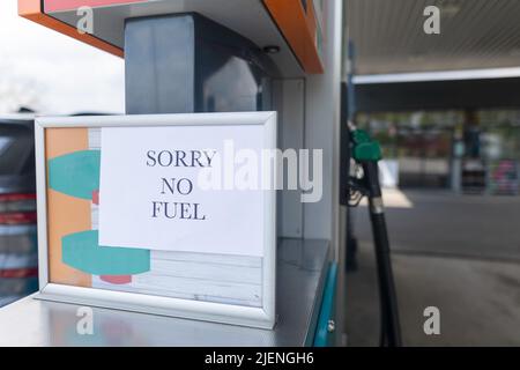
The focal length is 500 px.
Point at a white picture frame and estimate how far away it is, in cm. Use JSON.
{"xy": [153, 300], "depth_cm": 90.3}
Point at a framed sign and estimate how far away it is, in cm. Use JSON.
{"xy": [161, 214], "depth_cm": 89.9}
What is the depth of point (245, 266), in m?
0.856
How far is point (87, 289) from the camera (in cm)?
94.5
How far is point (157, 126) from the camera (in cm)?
89.3
